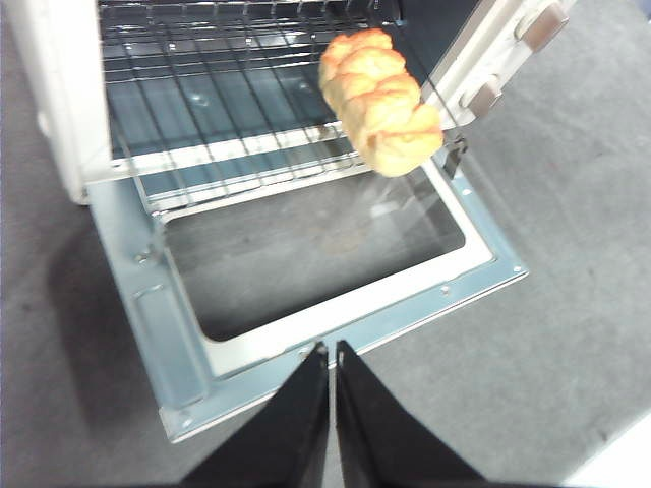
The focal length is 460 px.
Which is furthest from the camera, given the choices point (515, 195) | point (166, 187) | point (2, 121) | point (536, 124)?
point (536, 124)

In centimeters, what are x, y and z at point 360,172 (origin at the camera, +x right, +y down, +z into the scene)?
(2.5, -6.7, 42.5)

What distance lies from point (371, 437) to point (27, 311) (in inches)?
11.16

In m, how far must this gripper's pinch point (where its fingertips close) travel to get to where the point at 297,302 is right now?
0.22

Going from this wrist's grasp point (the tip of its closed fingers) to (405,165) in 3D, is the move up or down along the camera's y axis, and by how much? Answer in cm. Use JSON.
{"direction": "up", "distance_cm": 8.0}

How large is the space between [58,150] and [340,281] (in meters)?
0.21

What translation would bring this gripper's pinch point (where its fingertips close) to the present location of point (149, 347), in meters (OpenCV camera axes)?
(-0.102, 0.030, 0.125)

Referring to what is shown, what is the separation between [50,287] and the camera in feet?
0.96

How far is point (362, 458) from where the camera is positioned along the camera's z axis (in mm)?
73

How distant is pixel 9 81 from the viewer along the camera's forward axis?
13.82 inches

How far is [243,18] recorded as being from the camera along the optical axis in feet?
1.31

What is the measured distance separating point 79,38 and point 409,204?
30.1cm

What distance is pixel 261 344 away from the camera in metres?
0.28

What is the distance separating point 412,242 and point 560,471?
0.698ft

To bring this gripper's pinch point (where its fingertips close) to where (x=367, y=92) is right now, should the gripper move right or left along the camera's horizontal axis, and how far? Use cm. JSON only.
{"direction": "right", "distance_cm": 2.3}

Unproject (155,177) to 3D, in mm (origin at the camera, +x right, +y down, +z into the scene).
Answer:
(-118, -45, 307)

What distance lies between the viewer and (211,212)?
14.09 inches

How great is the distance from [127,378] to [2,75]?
255 mm

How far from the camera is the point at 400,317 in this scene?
1.053ft

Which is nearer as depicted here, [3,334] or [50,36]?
[50,36]

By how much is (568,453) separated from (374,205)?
254 millimetres

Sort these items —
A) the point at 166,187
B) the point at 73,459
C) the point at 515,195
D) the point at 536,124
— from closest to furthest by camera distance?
the point at 73,459 < the point at 166,187 < the point at 515,195 < the point at 536,124

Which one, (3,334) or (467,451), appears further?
(467,451)

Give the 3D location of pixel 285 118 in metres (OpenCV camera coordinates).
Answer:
(-0.041, -0.109, 0.398)

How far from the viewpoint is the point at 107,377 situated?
281 mm

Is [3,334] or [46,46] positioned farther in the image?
[3,334]

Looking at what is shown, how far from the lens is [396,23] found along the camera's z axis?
41.1cm
